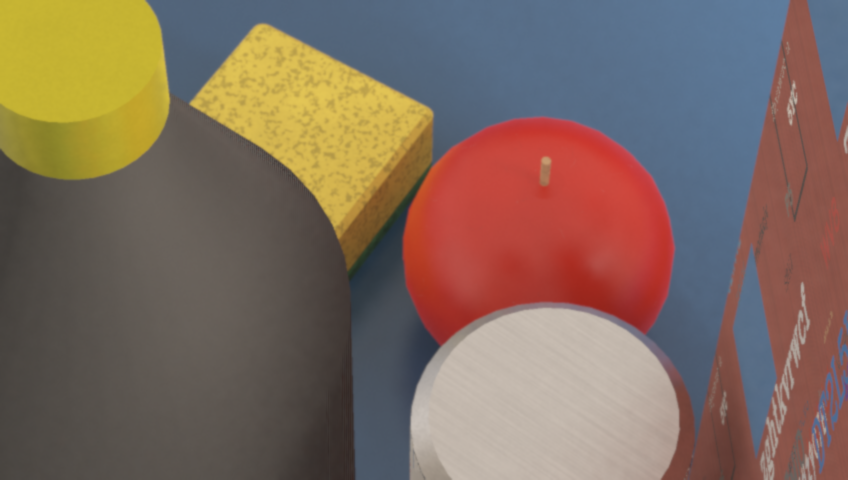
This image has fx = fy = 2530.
Query: What distance separates point (354, 209) from the camera? Round it. Say it as you would aloud.
Result: Twenty-eight inches.
Query: What distance separates point (103, 154) from the camera? Round it. Say it as you would aloud.
Result: Sixteen inches.
Query: What distance separates point (705, 426) from the camera? Round it. Say it as you would aloud.
Result: Twenty-five inches.
Query: What distance separates point (206, 441) from the camera? Round it. Say it as you would aloud.
Result: Seventeen inches.
Query: What distance separates point (509, 316) from the camera? Round it. Say it as you would aloud.
Result: Twenty-four inches.
Query: What distance separates point (23, 202) from the camera? Round it. Say it as you would aloud.
Result: Sixteen inches.
Query: Is it more than 60 inches from the camera to point (645, 308)?
Result: No.
Query: how far is point (354, 209) from point (23, 202) in real life
Round it. Say it as you would aloud.
Result: Twelve inches.
